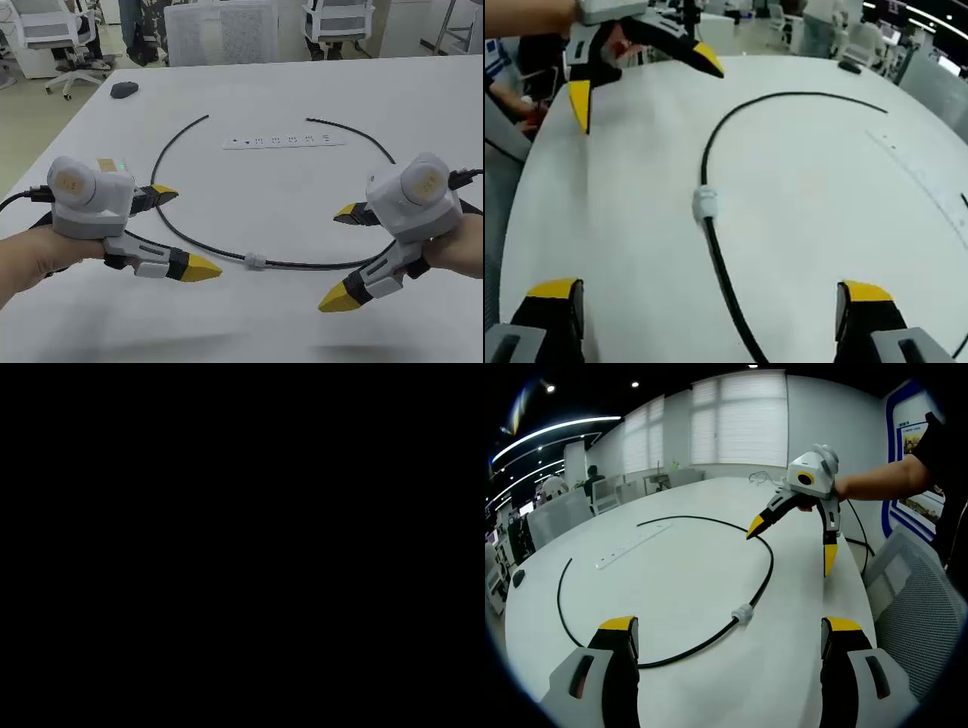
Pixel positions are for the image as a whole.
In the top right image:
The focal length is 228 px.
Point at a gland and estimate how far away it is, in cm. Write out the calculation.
Pixel: (702, 202)
Opposite edges: (704, 185), (704, 218)
Apparent size = 218 - 185 = 33 px
Real size ≈ 3.2 cm
Depth = focal length × real size / apparent size = 228 × 3.2 / 33 = 22.1 cm
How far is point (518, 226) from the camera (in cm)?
19.5
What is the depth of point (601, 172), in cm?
25.8
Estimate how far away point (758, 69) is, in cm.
51.4
